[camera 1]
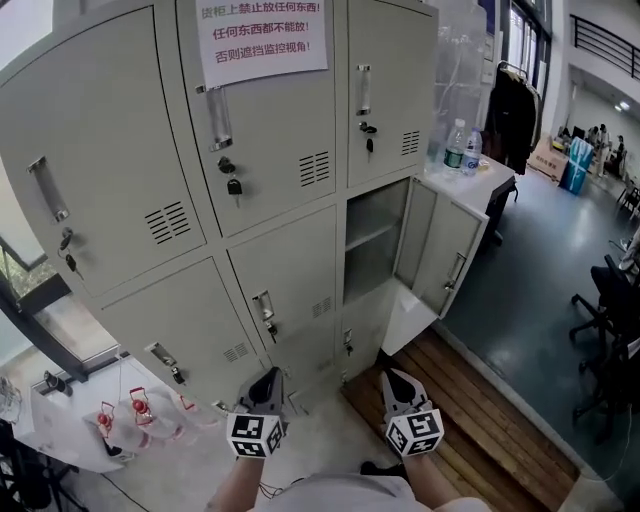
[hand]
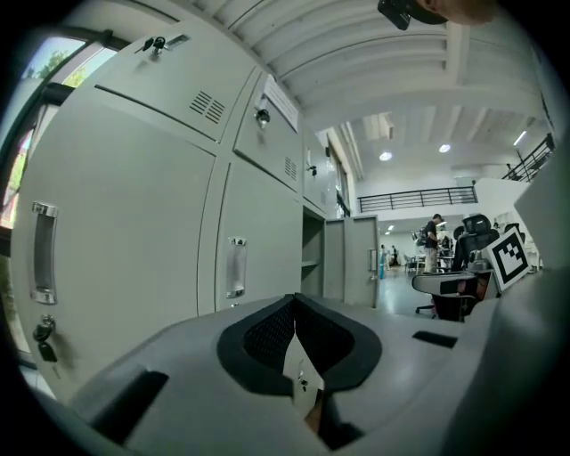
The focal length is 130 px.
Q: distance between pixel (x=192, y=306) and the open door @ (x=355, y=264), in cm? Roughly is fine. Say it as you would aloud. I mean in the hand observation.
Fifty-nine centimetres
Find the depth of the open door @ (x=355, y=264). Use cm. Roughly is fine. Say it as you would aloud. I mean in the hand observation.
Fifty-five centimetres
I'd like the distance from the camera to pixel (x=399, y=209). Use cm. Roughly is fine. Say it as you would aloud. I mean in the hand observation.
Four hundred sixty-four centimetres
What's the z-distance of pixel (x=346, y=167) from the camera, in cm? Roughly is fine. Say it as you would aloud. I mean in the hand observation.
Five hundred eight centimetres
